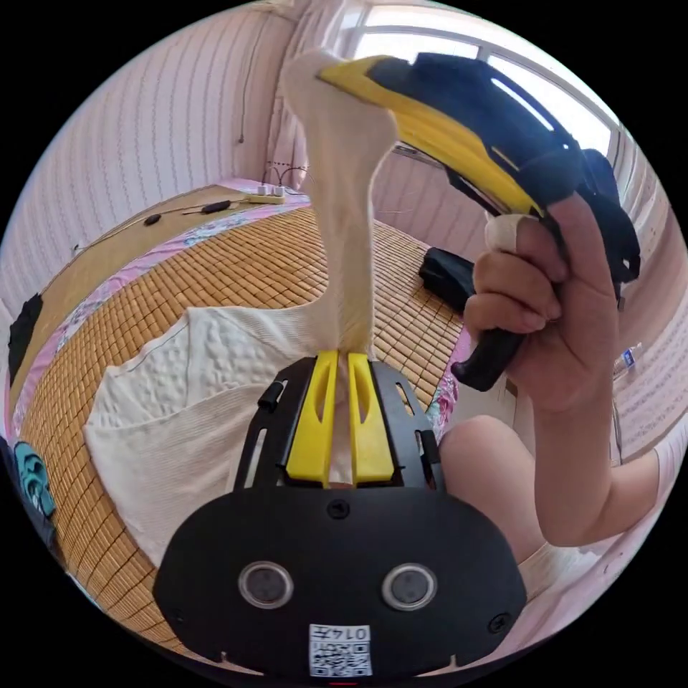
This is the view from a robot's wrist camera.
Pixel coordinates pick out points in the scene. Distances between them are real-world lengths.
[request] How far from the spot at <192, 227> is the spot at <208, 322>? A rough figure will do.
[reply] About 71 cm apart.
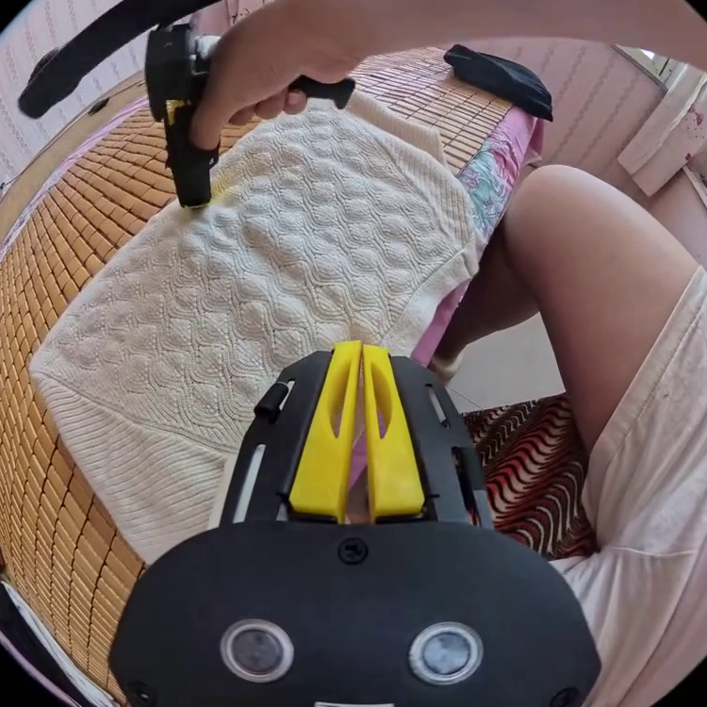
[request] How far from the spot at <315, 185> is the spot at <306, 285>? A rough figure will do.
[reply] About 14 cm apart.
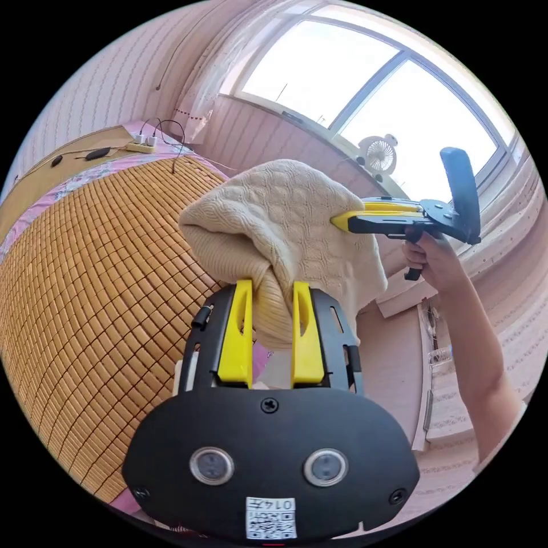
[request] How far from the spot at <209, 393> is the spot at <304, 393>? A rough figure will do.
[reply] About 3 cm apart.
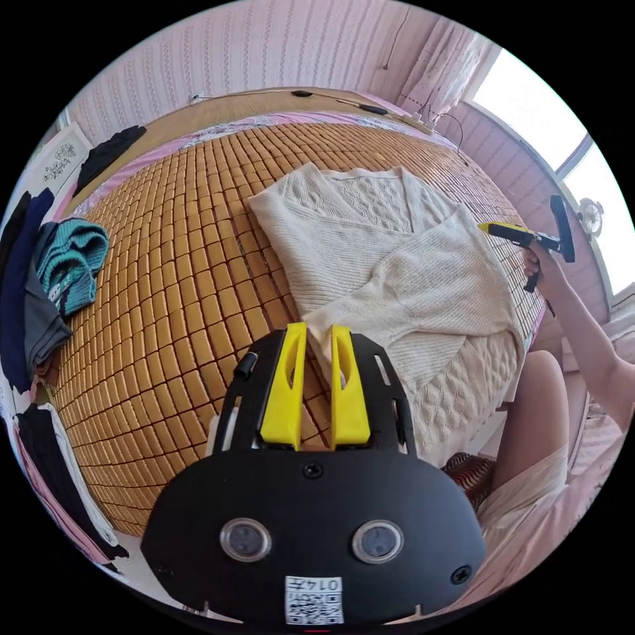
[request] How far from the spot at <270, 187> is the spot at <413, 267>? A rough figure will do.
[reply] About 30 cm apart.
